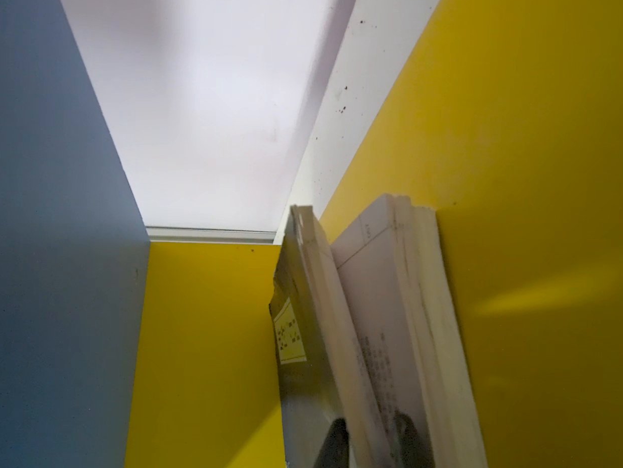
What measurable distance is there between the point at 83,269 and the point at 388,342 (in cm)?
12.7

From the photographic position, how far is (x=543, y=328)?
0.236ft

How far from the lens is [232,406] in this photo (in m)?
0.245

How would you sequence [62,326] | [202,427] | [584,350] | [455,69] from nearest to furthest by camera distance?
[584,350] → [455,69] → [62,326] → [202,427]

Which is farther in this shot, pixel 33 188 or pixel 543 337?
pixel 33 188

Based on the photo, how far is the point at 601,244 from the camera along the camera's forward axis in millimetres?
60

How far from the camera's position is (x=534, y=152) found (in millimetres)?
77

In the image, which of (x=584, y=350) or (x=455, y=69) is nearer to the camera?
(x=584, y=350)

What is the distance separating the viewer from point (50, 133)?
0.123 m

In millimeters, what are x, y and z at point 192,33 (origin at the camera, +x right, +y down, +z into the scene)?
(-96, -156, 308)

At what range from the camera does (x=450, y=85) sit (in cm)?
11.1

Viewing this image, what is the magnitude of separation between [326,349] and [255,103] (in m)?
0.322

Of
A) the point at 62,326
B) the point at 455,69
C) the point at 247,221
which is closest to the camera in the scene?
the point at 455,69

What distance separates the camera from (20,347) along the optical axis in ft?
0.364

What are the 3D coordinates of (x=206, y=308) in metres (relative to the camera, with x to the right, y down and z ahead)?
(-0.075, 0.052, 0.266)

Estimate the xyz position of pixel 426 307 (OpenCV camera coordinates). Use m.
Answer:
(0.034, 0.020, 0.094)

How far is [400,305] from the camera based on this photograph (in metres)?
0.092

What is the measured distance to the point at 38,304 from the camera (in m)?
0.119

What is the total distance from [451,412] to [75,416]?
0.481 feet

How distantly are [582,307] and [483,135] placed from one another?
52mm

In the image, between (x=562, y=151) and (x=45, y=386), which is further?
(x=45, y=386)

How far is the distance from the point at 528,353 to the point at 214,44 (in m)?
0.330

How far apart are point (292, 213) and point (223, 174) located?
0.389 meters
